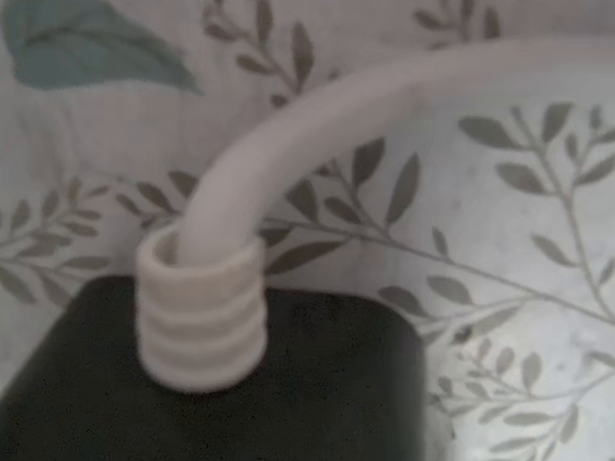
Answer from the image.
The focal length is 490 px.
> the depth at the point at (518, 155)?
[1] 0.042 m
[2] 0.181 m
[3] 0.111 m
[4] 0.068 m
4
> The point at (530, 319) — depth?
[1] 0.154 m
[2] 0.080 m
2
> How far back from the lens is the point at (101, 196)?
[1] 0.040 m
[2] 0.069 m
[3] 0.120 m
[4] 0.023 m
2
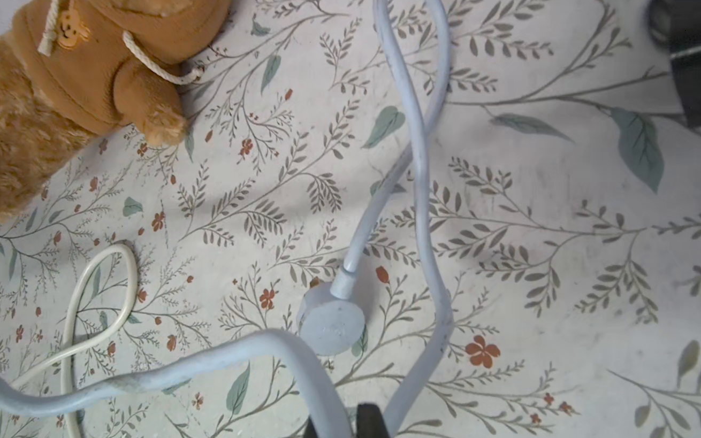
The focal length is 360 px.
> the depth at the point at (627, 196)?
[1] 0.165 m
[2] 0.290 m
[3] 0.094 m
1
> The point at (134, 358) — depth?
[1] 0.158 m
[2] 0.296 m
2
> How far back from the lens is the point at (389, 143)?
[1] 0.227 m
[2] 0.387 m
1
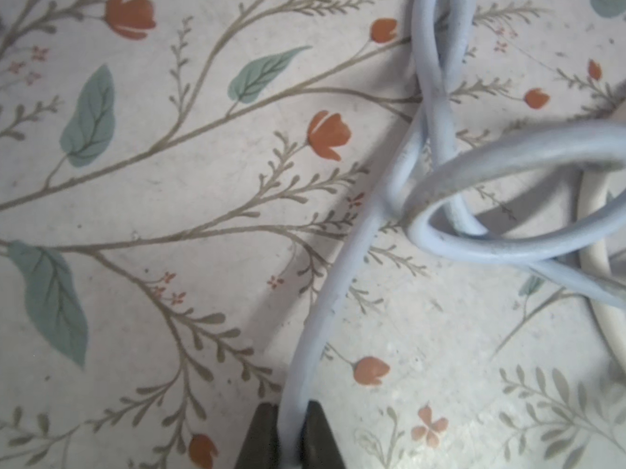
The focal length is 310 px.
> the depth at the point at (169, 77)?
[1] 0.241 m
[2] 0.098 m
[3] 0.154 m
2
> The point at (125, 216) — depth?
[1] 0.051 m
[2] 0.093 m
2
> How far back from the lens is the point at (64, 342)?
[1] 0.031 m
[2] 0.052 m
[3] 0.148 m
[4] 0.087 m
4
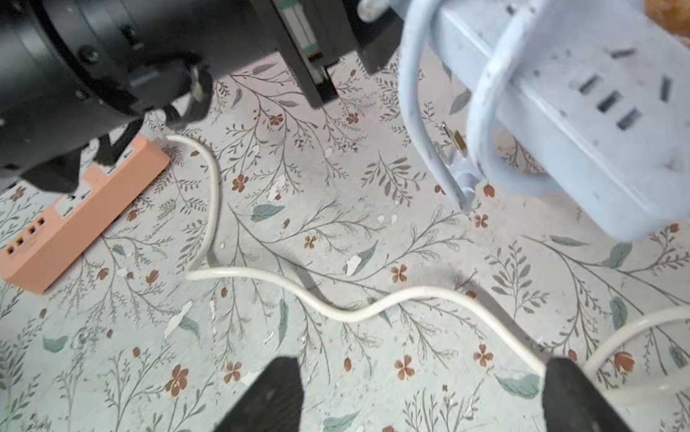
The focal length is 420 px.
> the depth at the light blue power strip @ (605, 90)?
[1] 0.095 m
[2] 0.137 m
1
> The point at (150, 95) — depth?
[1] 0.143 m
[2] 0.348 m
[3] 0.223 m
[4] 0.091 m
1
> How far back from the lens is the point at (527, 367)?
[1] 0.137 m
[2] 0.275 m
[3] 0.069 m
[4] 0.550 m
2
